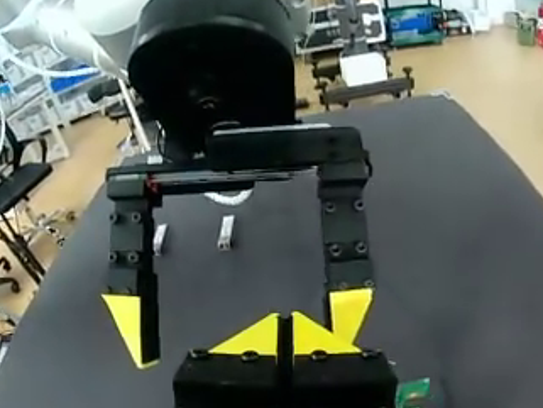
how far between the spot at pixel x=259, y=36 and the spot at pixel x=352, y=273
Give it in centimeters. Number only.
10.6
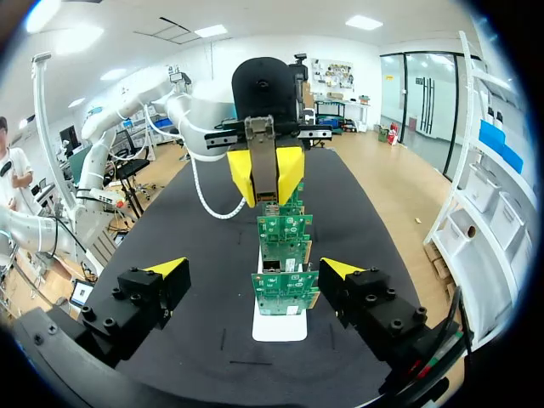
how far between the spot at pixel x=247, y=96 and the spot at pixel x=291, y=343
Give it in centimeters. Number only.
32.0
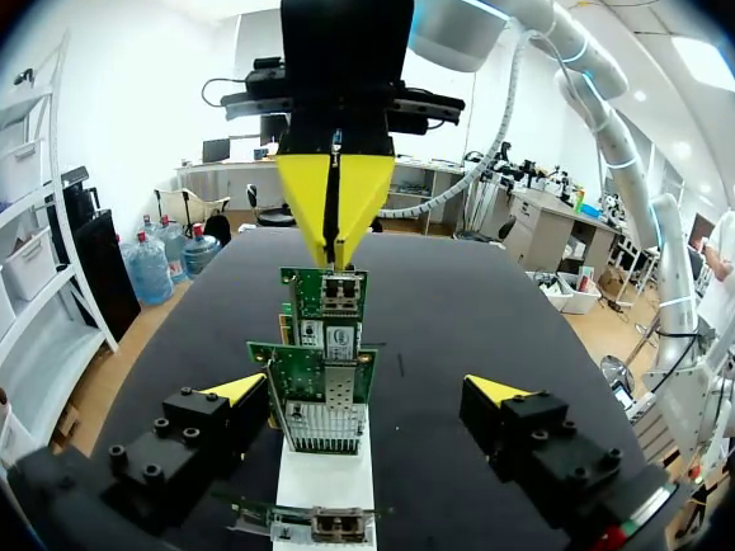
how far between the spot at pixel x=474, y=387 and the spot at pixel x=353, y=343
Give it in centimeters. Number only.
5.8
